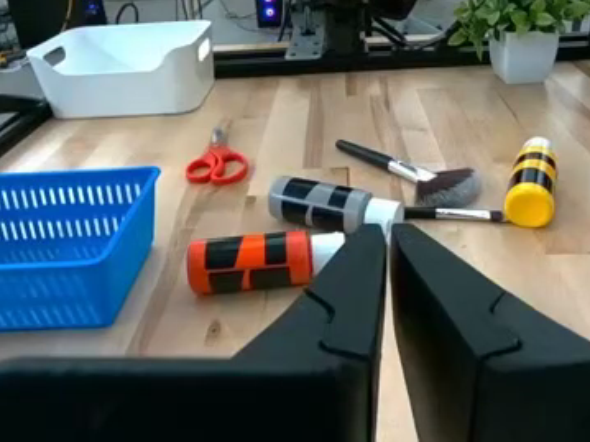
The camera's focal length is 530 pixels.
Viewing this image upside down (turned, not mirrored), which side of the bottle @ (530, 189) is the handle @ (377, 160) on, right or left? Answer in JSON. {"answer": "right"}
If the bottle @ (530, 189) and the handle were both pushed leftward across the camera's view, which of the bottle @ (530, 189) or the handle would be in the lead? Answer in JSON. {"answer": "the handle"}
